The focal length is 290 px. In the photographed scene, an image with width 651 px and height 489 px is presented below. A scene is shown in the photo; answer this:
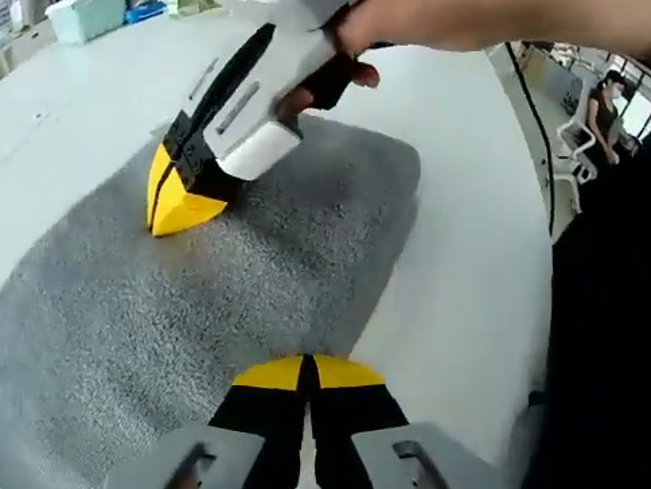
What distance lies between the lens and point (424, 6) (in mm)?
74

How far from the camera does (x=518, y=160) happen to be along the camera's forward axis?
0.885ft

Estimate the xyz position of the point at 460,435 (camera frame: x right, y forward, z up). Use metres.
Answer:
(0.072, 0.115, -0.103)

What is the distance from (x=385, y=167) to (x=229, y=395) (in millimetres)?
181

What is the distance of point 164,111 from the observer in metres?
0.212

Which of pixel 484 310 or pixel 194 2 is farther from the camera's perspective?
pixel 194 2

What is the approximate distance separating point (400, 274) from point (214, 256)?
0.103 m

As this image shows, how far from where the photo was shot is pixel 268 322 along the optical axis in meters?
0.130

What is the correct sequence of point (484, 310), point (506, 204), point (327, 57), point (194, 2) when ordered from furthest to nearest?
point (194, 2) → point (506, 204) → point (484, 310) → point (327, 57)

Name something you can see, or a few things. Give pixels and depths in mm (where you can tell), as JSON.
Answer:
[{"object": "grey towel", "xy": [186, 305], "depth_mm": 127}, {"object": "pale box", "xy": [88, 12]}]

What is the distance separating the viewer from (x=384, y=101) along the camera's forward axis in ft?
0.893

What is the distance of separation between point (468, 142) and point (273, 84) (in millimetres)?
246

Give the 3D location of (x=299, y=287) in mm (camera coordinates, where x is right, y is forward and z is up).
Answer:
(-13, 142, -22)

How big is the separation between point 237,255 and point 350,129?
0.475ft

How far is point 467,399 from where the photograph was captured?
4.99 inches

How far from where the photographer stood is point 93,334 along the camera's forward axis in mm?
106

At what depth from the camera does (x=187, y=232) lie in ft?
0.484

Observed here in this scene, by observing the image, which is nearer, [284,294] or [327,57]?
[327,57]
